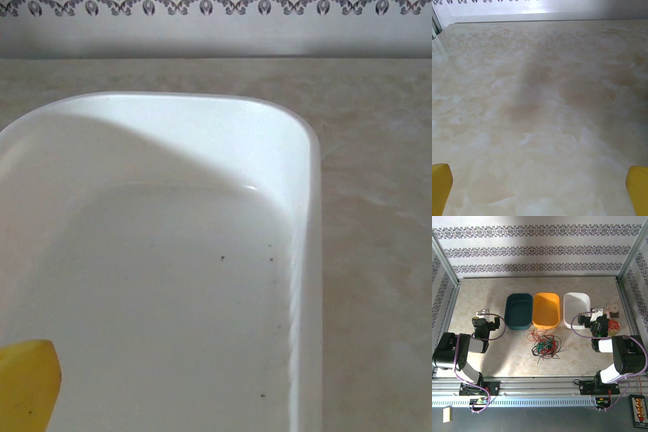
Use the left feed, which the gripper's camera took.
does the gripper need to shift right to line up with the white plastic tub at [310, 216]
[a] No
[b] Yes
b
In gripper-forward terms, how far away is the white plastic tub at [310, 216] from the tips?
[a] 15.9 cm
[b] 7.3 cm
b
